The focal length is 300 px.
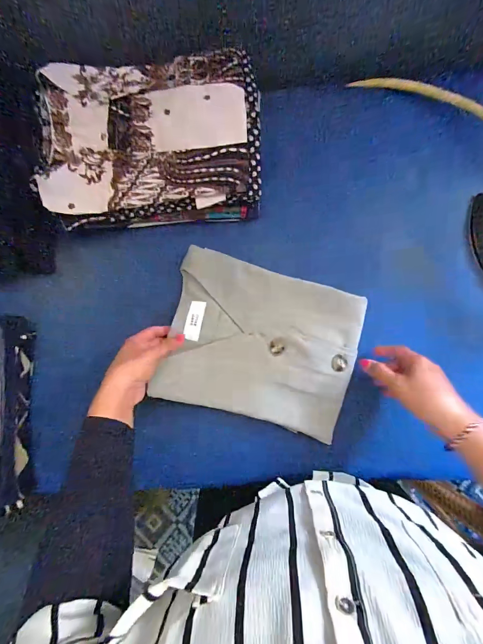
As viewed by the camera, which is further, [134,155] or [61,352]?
[61,352]

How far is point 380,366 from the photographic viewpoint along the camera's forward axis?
0.399m

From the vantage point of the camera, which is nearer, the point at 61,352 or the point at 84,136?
the point at 84,136

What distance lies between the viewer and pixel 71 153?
45.5 cm

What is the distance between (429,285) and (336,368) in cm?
24.6

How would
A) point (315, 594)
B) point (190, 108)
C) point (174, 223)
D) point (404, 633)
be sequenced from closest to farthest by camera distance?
point (404, 633) → point (315, 594) → point (190, 108) → point (174, 223)

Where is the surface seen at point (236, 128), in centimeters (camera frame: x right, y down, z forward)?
(-0.7, -27.4, 43.2)

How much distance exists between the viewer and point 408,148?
0.508m

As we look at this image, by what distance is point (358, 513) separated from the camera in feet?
0.882

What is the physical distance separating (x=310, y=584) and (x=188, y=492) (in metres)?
0.251

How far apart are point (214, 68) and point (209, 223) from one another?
21.3cm

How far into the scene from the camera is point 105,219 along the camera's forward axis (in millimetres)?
474

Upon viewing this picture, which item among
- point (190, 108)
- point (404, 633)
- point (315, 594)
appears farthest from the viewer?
point (190, 108)

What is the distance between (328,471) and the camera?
0.430 m

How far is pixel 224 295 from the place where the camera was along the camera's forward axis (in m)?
0.473

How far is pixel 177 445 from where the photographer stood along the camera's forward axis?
424mm

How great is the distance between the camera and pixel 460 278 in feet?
1.649

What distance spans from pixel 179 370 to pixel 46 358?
0.802 ft

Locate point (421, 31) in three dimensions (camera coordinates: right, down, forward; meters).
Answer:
(0.367, -0.593, 0.623)

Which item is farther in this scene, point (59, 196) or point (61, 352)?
point (61, 352)

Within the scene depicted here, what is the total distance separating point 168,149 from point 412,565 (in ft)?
1.715

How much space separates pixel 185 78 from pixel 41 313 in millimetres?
421

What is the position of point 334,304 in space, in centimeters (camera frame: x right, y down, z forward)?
(14.3, -2.7, 47.0)
